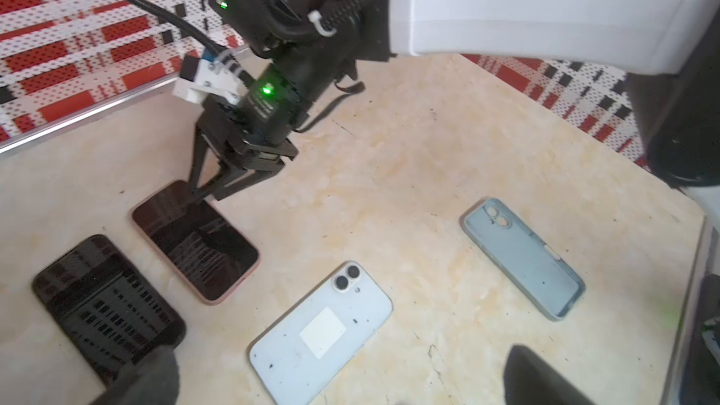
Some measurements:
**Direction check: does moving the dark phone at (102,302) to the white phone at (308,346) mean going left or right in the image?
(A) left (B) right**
B

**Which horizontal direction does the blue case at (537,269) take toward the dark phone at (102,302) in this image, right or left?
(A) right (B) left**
B

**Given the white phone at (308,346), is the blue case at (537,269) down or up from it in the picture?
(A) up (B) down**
A

